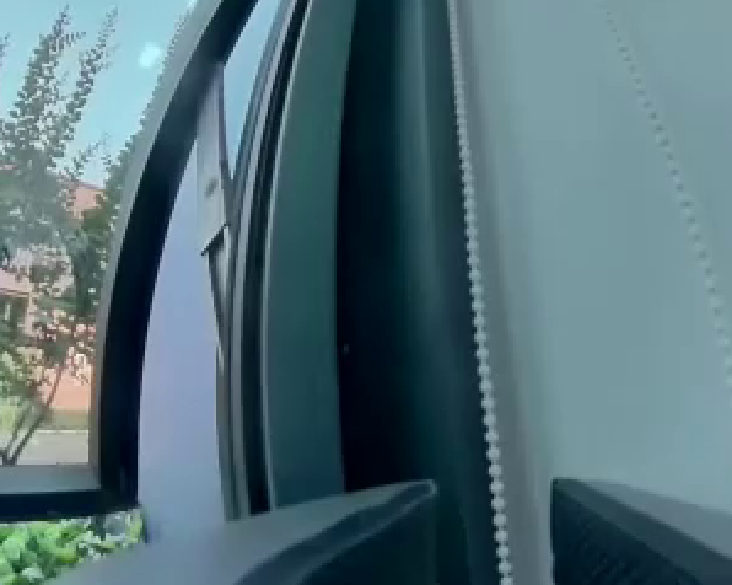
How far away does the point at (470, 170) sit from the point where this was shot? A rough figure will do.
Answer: approximately 18 cm
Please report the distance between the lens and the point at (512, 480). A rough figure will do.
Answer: approximately 13 cm
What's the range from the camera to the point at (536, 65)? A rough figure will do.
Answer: approximately 17 cm
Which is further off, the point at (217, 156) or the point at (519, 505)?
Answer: the point at (217, 156)
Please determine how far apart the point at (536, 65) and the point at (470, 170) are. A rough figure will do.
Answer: approximately 7 cm
